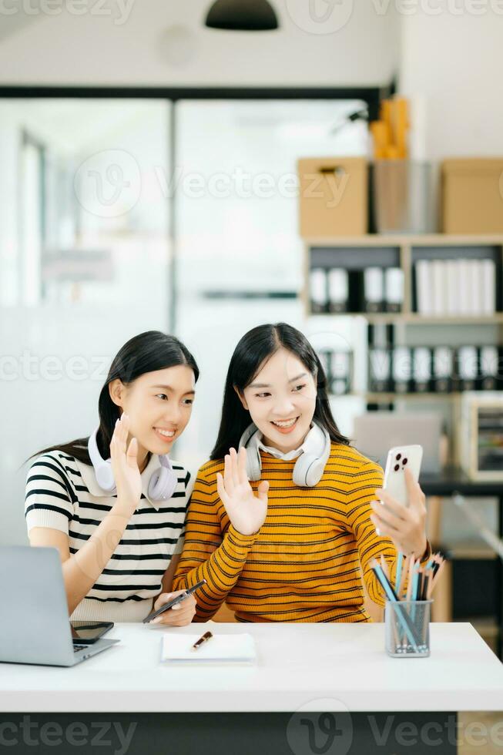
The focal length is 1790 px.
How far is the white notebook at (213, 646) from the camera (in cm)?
547.4
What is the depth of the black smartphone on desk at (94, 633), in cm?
561.8
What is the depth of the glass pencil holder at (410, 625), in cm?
548.9
